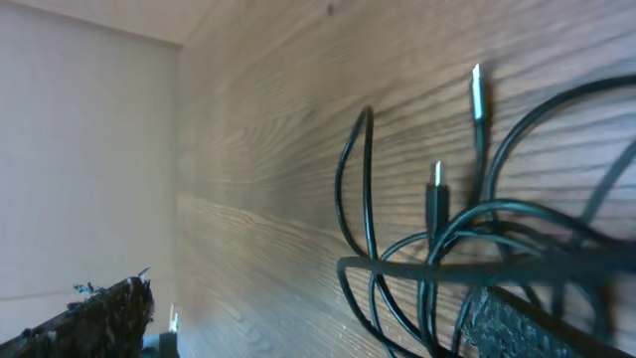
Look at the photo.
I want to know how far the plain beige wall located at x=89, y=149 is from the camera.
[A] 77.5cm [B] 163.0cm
[A] 77.5cm

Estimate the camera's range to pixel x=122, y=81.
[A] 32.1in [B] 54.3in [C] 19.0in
[A] 32.1in

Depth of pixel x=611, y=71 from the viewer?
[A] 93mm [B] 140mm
[B] 140mm

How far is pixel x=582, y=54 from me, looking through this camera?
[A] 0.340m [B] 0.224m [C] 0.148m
[C] 0.148m

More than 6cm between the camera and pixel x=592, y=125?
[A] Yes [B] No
[A] Yes

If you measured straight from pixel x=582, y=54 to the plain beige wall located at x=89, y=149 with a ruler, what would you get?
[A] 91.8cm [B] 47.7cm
[A] 91.8cm

